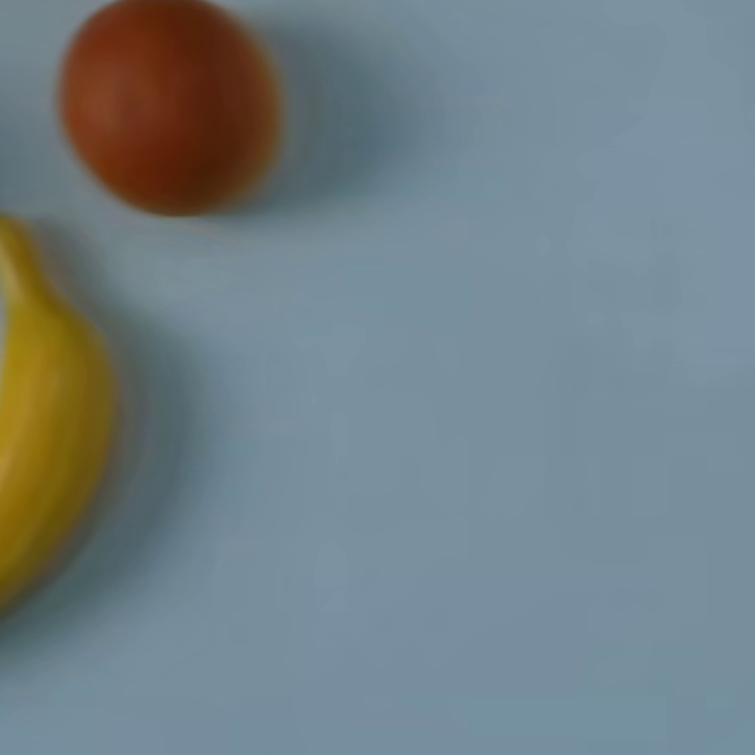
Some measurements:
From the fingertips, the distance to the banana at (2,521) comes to 24.4 centimetres.
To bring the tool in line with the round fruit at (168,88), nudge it left.
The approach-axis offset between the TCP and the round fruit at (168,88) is 22.9 centimetres.
